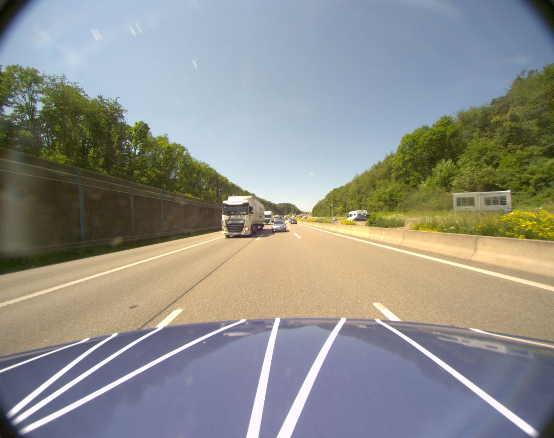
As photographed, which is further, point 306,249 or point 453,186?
point 453,186

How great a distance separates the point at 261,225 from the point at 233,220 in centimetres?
1030

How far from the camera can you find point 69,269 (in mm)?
7619

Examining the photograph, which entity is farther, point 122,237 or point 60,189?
point 122,237

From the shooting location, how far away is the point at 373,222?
13668mm

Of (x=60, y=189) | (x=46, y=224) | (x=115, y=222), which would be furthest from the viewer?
(x=115, y=222)

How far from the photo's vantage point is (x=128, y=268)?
750 cm

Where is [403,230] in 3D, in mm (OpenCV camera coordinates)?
(7417, 531, 11485)

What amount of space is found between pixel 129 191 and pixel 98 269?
10.3 m

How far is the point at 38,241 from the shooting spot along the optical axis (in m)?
9.34

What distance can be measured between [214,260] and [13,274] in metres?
7.03

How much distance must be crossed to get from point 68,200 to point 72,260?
3.82 meters

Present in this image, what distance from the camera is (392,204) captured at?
5649cm

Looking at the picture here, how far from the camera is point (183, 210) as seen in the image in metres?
23.6

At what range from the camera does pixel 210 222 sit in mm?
32296

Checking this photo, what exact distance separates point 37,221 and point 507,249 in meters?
18.2

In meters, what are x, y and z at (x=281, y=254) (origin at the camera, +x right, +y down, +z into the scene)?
(0.14, 1.56, 9.23)

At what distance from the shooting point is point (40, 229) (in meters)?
9.44

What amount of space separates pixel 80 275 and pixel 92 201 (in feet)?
26.1

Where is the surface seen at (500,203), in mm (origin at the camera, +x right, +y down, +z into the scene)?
(17392, -1394, 15220)

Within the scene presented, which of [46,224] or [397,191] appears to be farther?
[397,191]

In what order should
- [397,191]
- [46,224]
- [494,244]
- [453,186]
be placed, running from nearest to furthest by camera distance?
[494,244] < [46,224] < [453,186] < [397,191]

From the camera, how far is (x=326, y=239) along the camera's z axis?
14331mm
